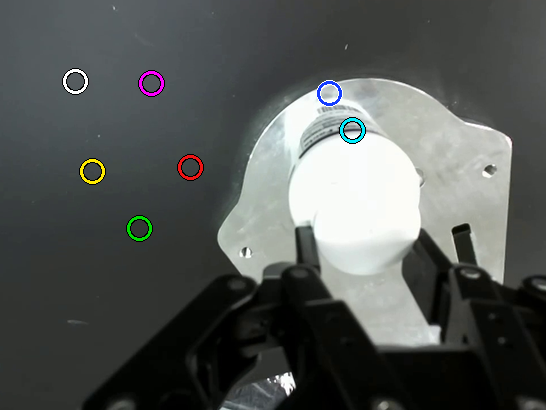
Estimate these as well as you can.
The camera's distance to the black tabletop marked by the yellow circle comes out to 0.27 m.
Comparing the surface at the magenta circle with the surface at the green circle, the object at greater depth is the surface at the green circle.
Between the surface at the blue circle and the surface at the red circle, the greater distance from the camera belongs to the surface at the red circle.
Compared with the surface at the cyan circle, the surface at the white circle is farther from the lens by 0.08 m.
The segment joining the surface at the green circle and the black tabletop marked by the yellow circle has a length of 0.05 m.
